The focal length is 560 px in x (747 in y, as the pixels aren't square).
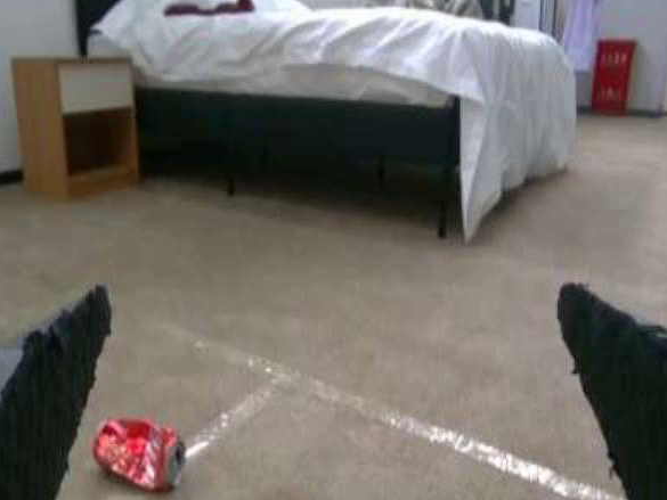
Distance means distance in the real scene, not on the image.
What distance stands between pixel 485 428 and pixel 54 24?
2.58 meters

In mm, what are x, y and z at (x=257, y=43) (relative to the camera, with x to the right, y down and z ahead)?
(-314, -617, 2263)

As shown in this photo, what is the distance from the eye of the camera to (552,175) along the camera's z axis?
9.746ft

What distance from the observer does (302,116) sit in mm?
2188

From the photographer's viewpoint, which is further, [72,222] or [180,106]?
[180,106]

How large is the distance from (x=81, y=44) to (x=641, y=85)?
5169mm

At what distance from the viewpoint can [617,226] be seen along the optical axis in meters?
2.16

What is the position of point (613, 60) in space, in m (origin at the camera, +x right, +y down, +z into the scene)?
(2.733, -1.378, 5.788)

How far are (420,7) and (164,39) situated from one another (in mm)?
1133

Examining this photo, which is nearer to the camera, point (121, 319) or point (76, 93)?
point (121, 319)

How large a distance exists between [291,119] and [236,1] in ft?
2.64

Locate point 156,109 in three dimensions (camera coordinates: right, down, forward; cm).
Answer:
(-83.3, -49.0, 258.4)

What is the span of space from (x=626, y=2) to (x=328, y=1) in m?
3.01

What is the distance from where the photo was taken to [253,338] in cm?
122.4

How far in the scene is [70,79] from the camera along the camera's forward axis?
2.24 m

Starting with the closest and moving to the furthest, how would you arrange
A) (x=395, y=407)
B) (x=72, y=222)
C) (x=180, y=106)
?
(x=395, y=407)
(x=72, y=222)
(x=180, y=106)

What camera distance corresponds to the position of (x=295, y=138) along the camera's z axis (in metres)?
2.23

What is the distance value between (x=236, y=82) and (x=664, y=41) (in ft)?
15.73

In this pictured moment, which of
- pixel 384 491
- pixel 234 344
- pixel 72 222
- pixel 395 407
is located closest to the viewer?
pixel 384 491

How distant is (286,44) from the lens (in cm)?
218.4

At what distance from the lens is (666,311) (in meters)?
1.44

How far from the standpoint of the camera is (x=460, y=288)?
1.53m
